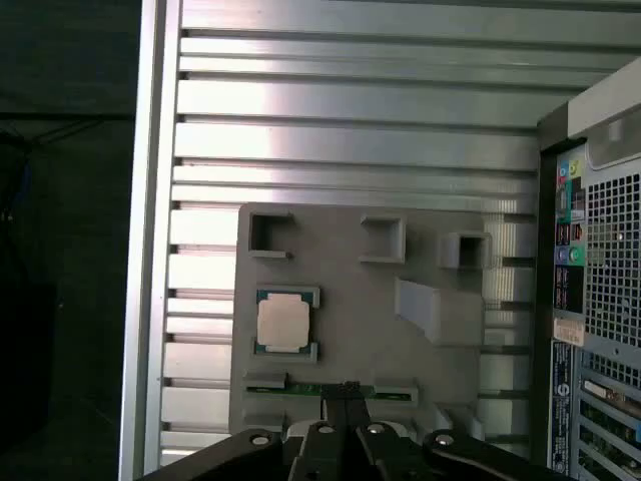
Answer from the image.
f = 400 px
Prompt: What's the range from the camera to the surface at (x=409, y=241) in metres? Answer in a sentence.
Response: The scene depth at the surface at (x=409, y=241) is 0.352m.

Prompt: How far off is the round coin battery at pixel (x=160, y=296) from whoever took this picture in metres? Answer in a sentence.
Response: I can't tell, because I don't see any round coin battery.

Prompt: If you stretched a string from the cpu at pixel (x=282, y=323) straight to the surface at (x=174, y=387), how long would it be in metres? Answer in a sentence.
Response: The Euclidean distance from the cpu at pixel (x=282, y=323) to the surface at (x=174, y=387) measures 0.119m.

